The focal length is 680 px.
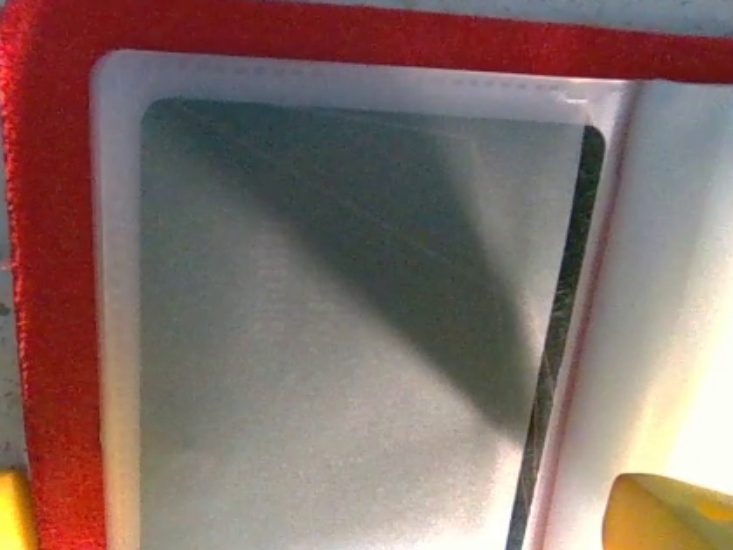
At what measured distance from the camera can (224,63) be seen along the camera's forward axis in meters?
0.073

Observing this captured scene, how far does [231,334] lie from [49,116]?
3.2cm

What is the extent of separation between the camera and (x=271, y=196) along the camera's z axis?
77mm

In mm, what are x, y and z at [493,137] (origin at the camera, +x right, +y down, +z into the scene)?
(15, -16, 81)

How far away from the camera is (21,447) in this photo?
87mm

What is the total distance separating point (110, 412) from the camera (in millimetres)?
83

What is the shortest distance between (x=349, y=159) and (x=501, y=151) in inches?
0.72

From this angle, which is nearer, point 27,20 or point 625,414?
point 27,20

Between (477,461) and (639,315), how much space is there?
0.096 ft

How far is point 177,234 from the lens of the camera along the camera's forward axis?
7.7cm

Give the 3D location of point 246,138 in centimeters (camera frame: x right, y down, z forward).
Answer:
(-1.3, -1.5, 7.5)

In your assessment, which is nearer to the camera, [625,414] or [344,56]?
[344,56]

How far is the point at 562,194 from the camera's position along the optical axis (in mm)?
86

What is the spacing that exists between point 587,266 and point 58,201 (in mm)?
66

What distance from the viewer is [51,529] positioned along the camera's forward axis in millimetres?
87

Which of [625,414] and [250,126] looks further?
[625,414]

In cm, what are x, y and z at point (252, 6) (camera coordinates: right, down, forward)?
(-1.2, -2.9, 7.3)

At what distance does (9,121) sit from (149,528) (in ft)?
0.181

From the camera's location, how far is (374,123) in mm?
76

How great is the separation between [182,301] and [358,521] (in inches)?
1.56

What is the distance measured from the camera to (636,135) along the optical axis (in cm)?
8.6
